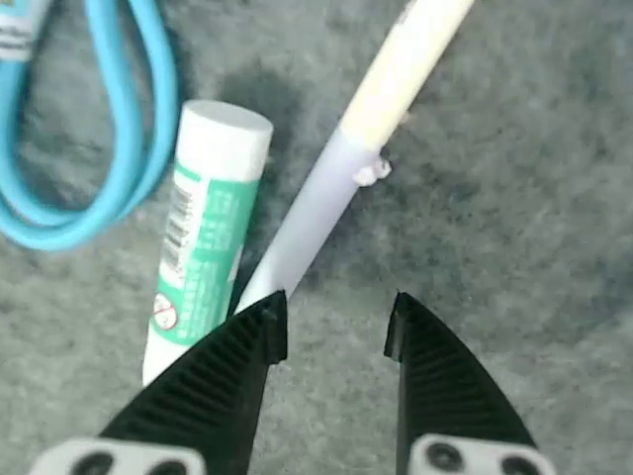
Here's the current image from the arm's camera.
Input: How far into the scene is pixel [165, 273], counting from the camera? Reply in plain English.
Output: The distance from the camera to pixel [165, 273] is 4.6 in.
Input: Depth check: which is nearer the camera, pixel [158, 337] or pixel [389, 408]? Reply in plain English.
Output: Checking pixel [158, 337] against pixel [389, 408], the one with less depth is pixel [158, 337].
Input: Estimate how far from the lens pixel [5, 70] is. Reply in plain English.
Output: Pixel [5, 70] sits 4.3 in from the camera.
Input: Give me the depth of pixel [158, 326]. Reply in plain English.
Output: Seen from the camera, pixel [158, 326] lies at a depth of 4.8 in.
